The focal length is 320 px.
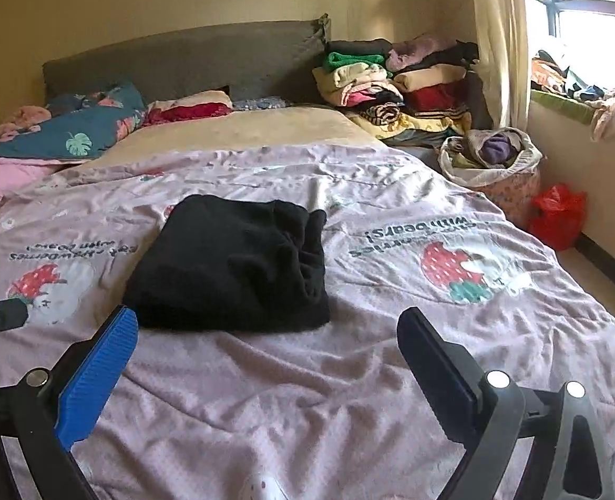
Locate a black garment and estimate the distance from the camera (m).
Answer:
(236, 267), 0.304 m

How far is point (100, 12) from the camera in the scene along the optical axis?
156.2 cm

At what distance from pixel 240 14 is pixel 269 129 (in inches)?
54.31

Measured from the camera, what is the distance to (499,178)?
1.259 m

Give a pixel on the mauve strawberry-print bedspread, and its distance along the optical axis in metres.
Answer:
(270, 401), 0.232 metres

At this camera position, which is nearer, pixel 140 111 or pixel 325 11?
pixel 140 111

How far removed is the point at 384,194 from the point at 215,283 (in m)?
0.399

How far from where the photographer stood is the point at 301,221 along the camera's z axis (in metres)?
0.397

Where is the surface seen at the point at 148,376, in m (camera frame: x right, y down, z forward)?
(-0.134, 0.114, 0.242)

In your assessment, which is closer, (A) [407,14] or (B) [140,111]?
(B) [140,111]

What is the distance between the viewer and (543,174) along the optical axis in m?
1.279

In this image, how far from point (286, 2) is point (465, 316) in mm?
2438

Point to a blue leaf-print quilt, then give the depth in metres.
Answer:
(86, 133), 0.977 metres

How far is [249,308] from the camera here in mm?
281

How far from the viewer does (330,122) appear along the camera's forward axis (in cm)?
128.9

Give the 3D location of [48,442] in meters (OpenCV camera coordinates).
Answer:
(-0.050, 0.041, 0.040)

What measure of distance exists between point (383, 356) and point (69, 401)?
240 millimetres

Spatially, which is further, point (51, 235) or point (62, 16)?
point (62, 16)

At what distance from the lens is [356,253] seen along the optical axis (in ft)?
1.397

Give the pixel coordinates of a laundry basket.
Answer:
(494, 162)

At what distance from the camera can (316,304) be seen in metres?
0.281
